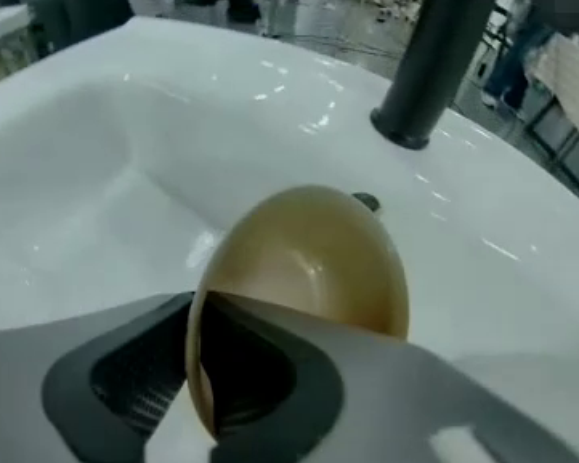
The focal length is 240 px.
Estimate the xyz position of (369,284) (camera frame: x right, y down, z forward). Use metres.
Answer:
(0.052, 0.034, 0.166)

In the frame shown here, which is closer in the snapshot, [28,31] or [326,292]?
[326,292]

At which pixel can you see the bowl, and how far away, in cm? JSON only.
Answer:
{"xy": [321, 263], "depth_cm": 16.0}

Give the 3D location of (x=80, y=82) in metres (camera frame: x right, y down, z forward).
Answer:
(-0.194, -0.140, 0.144)

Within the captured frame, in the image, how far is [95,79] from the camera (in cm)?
15.1

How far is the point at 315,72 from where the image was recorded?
7.54 inches

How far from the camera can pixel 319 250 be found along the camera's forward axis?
15.6 cm

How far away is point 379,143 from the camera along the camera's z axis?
0.556 ft

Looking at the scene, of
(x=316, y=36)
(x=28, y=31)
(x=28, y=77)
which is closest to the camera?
(x=28, y=77)

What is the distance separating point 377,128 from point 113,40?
300 mm

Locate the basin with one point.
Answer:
(64, 173)

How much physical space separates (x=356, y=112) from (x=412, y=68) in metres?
0.05

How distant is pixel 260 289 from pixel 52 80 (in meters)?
0.27

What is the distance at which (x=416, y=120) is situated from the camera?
0.505 ft

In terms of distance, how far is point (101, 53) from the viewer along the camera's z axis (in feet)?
0.52

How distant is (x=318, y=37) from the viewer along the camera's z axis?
160.4cm

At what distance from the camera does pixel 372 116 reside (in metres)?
0.17

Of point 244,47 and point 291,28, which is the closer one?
point 244,47
